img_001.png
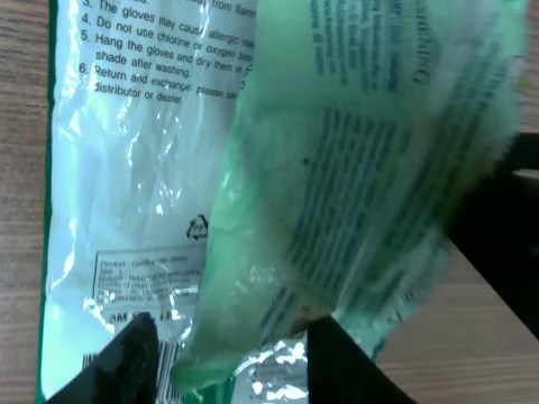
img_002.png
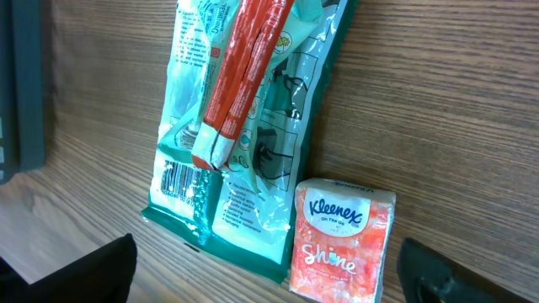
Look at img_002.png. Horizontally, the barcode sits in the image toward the left.
